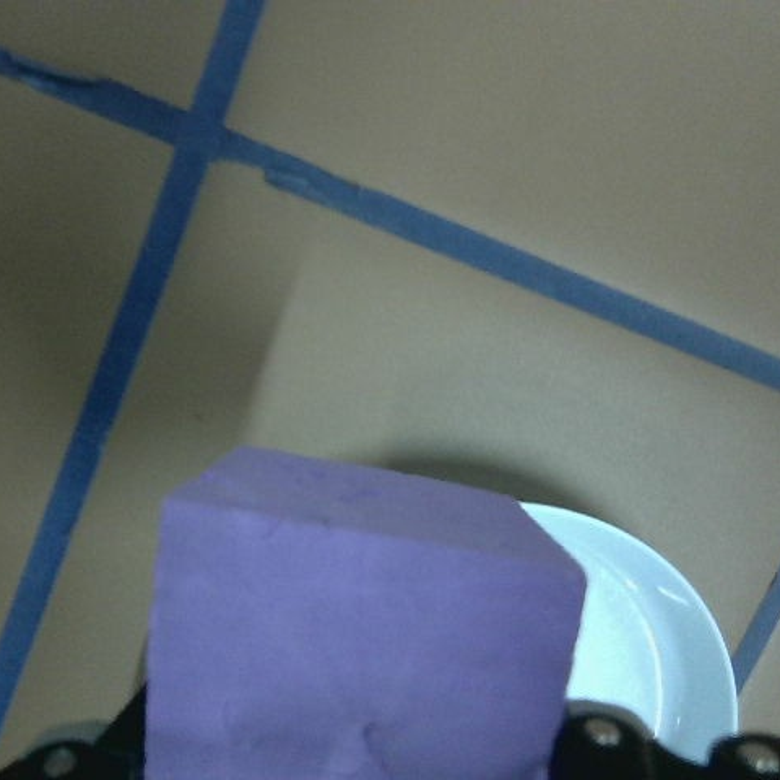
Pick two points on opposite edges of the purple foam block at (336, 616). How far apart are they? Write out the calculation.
True size ≈ 6.4 cm
Edge pixels: (152, 613), (580, 621)
Size in the image = √((580 − 152)² + (621 − 613)²) = 428 px
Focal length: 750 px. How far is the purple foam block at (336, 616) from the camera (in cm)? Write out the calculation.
Distance from the camera = focal length × true size / size in the image = 750 × 6.4 / 428 = 11.2 cm
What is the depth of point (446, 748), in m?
0.114
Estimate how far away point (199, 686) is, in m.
0.116
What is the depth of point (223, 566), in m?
0.114
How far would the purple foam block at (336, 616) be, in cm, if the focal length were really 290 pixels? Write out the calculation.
Distance from the camera = focal length × true size / size in the image = 290 × 6.4 / 428 = 4.3 cm
